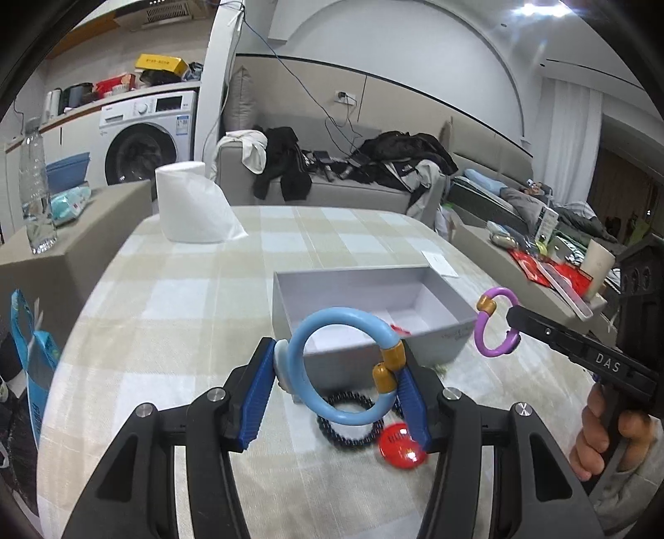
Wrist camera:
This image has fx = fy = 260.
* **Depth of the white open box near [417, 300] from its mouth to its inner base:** 6 centimetres
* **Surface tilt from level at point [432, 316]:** 86 degrees
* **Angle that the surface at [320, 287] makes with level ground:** 88 degrees
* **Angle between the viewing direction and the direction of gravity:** 59 degrees
